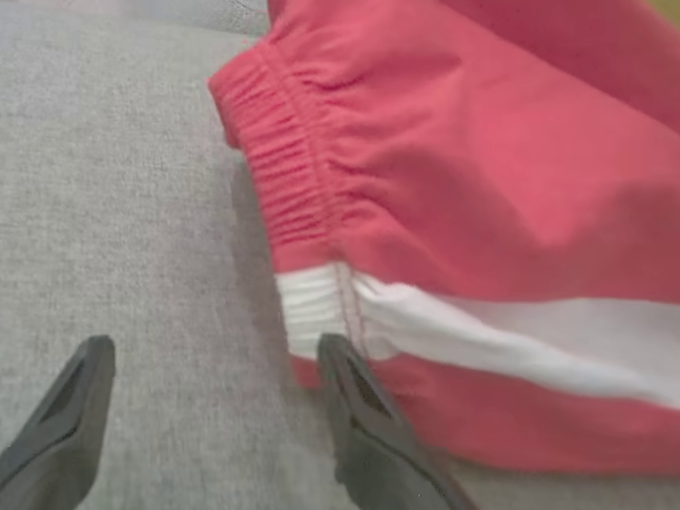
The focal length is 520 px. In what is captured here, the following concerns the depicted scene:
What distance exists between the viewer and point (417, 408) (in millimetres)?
118

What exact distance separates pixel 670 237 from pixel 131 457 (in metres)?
0.137

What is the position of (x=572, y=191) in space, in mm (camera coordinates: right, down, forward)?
(49, -13, 127)

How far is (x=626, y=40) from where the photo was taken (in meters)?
0.159

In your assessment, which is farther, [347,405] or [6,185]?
[6,185]

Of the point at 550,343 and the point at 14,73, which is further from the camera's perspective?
the point at 14,73

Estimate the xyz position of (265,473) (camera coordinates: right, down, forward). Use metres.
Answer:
(-0.016, 0.049, 0.112)

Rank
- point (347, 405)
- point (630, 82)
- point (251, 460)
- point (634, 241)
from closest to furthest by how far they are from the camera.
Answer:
point (347, 405), point (251, 460), point (634, 241), point (630, 82)

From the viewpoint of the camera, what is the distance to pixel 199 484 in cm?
10.4

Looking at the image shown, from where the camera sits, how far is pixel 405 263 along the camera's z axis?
0.362 feet

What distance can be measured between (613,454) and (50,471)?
0.131 metres

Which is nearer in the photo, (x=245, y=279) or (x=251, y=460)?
(x=251, y=460)

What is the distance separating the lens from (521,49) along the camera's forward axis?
15.4 centimetres

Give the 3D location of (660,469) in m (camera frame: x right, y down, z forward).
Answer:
(0.082, 0.056, 0.148)

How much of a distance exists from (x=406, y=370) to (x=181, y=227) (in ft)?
0.270

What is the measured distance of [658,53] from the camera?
6.32 inches

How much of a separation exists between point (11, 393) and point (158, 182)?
8.8cm

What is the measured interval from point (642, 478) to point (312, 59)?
0.460ft

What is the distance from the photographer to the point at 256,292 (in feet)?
0.483

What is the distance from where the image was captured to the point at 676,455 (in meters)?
0.145

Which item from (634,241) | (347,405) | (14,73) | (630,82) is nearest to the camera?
(347,405)

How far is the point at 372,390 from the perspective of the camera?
0.298ft

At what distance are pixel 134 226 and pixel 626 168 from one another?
12.6 cm
